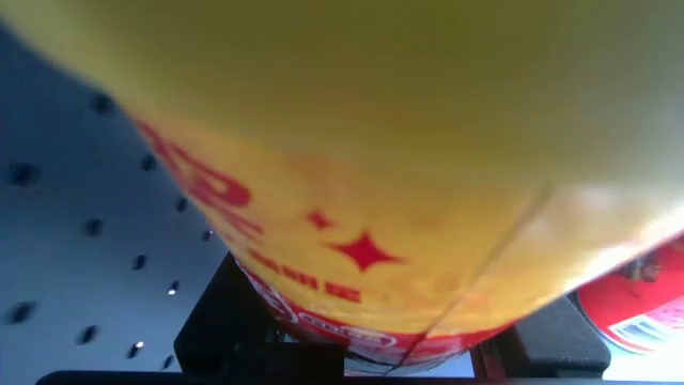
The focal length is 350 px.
(1) distance camera the spot at pixel <621, 328>
A rough figure will do. Answer in a sentence.
Solution: The spot at pixel <621, 328> is at a depth of 0.22 meters.
(2) The spot at pixel <622, 298> from the spot at pixel <643, 365>, distance? A rough figure will do. Answer in a sentence.
Solution: Measured point to point, the spot at pixel <622, 298> and the spot at pixel <643, 365> are 0.05 meters apart.
(3) What distance is there between the spot at pixel <624, 302> and the spot at pixel <621, 328>? A rough figure will do. Reply in plain English.
Solution: Straight-line distance, the spot at pixel <624, 302> to the spot at pixel <621, 328>: 0.02 meters.
(4) camera to the spot at pixel <643, 365> distance pls
A rough figure will do. Answer in a sentence.
Solution: The spot at pixel <643, 365> appears at a camera distance of 0.22 meters.
(5) How far is the spot at pixel <624, 302> from me, looking through this camera? A rough figure will do. Answer in a sentence.
Solution: In this image, the depth of the spot at pixel <624, 302> is roughly 0.22 meters.
